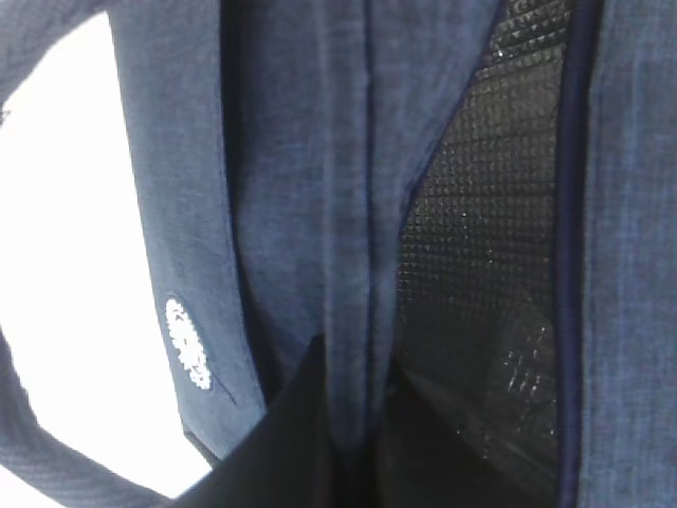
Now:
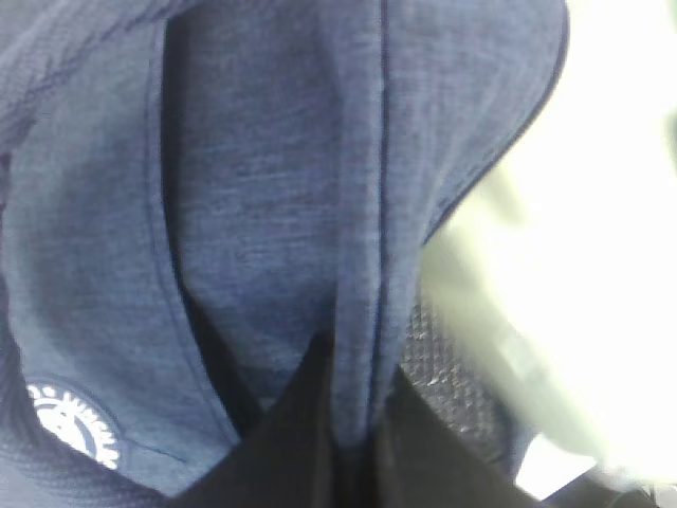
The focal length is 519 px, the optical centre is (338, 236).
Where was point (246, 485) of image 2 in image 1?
on the gripper
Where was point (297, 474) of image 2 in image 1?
on the gripper
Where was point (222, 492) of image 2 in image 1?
on the gripper
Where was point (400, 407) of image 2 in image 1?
on the gripper
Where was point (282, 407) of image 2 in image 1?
on the gripper
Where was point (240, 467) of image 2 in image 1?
on the gripper
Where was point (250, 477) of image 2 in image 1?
on the gripper
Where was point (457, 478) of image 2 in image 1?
on the gripper
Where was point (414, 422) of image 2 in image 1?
on the gripper
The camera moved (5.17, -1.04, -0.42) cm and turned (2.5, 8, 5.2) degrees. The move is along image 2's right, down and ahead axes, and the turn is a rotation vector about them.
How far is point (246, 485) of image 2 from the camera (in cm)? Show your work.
In image 1: it moves with the camera, so can't triangulate
Estimated depth ~ 6.6 cm
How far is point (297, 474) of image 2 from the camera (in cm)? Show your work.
In image 1: it moves with the camera, so can't triangulate
Estimated depth ~ 6.8 cm
